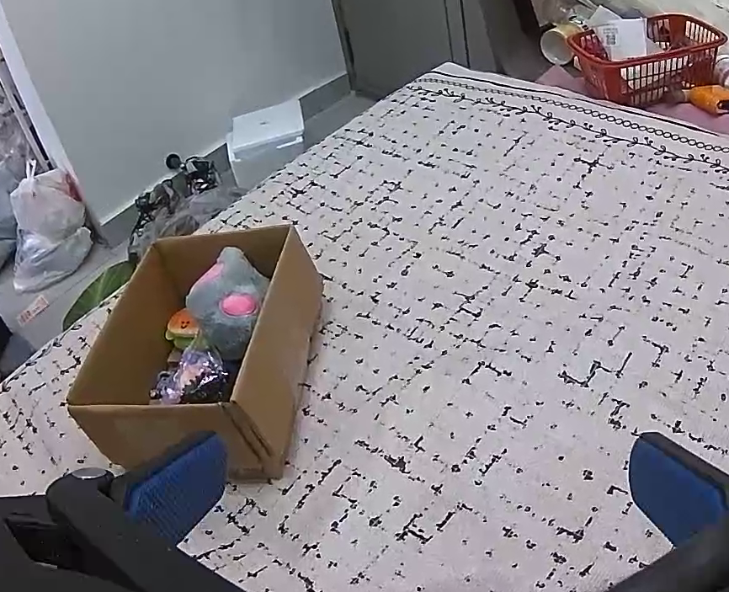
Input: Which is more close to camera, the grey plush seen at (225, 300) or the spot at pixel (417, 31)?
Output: the grey plush seen at (225, 300)
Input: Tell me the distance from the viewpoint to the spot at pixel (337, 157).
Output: 76.5 cm
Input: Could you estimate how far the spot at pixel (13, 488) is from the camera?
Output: 50.1 cm
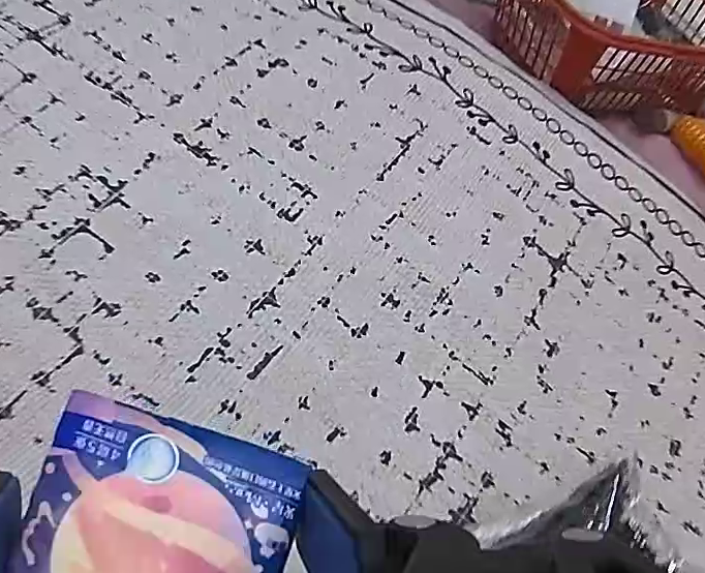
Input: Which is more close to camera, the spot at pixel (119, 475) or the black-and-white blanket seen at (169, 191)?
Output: the spot at pixel (119, 475)
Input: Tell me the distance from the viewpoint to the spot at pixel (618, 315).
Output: 38.5 cm
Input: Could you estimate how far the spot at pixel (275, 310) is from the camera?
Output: 31.6 cm
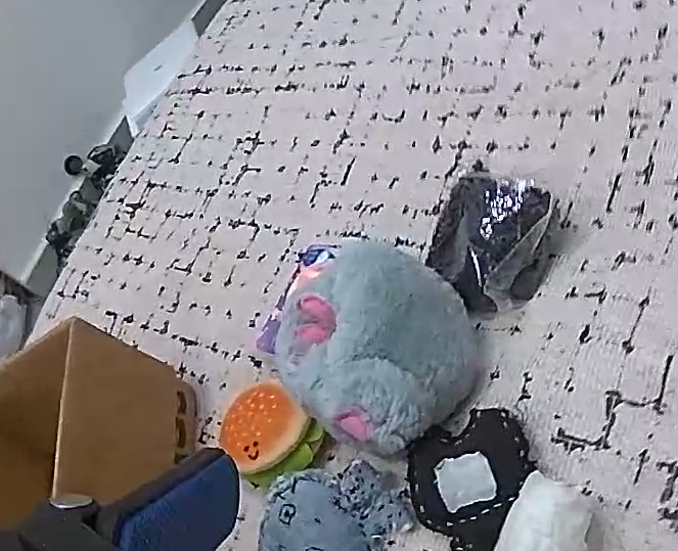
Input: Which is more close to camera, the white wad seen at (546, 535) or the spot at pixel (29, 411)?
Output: the white wad seen at (546, 535)
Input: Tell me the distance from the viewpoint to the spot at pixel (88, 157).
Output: 154.0 cm
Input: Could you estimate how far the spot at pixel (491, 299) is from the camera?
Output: 33.2 cm
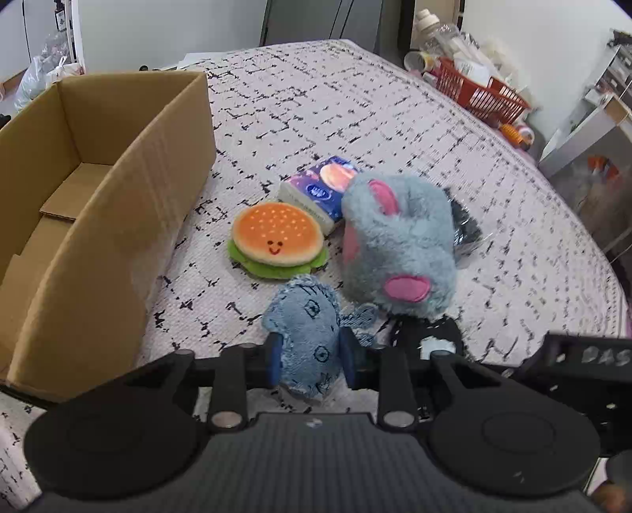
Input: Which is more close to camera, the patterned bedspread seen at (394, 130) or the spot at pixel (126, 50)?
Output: the patterned bedspread seen at (394, 130)
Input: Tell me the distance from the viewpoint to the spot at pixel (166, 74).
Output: 14.7 cm
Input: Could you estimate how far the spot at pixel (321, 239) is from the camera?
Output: 18.4 cm
